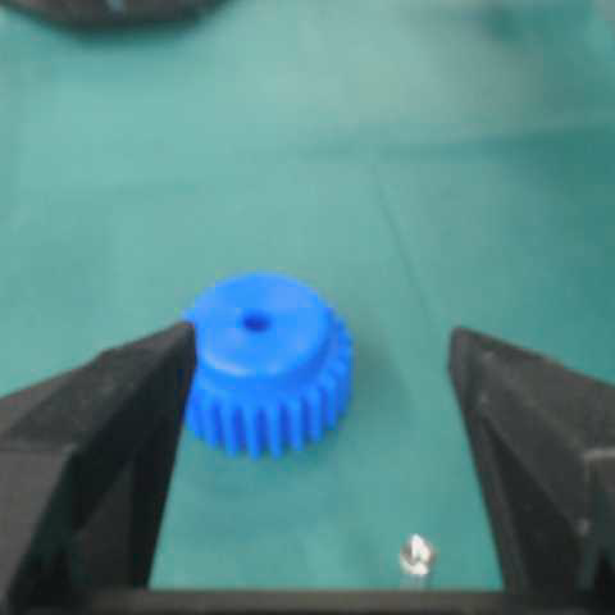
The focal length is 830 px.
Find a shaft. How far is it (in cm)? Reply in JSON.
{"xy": [415, 554], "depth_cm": 26.9}
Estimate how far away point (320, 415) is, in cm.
34.3
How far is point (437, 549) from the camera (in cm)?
31.6
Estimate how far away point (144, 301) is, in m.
0.414
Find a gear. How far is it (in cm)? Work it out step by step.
Position in the image: (265, 363)
Endpoints: (268, 454), (271, 273)
Apparent size = sqrt((271 - 268)^2 + (454 - 273)^2) = 181 px
Actual size: about 7.8 cm
Depth = focal length * actual size / apparent size = 830 * 7.8 / 181 = 35.8 cm
